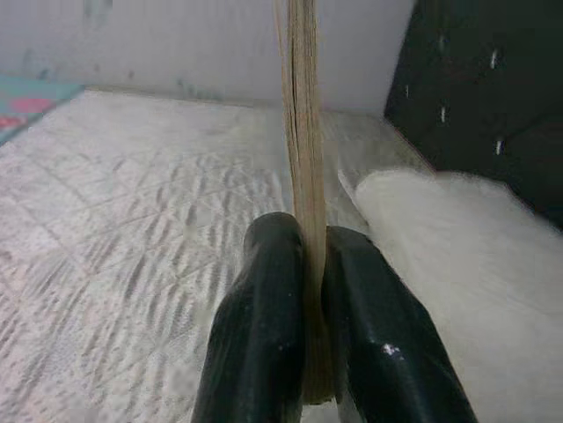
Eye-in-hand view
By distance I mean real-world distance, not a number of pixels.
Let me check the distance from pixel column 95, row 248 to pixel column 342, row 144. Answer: It's about 83.6 cm.
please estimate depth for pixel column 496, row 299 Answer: 47.8 cm from the camera.
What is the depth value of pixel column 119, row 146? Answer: Its depth is about 100.1 cm.
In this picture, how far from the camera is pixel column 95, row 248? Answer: About 65.5 cm.
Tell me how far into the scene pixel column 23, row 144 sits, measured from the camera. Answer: 95.0 cm from the camera.
